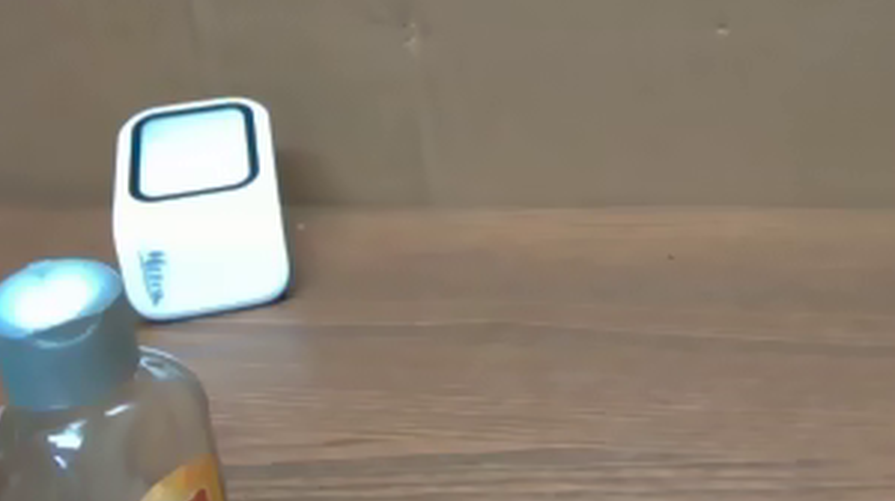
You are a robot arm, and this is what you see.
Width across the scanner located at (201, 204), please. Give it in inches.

Around 3.5 in

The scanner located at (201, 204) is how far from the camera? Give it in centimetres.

Around 53.1 cm

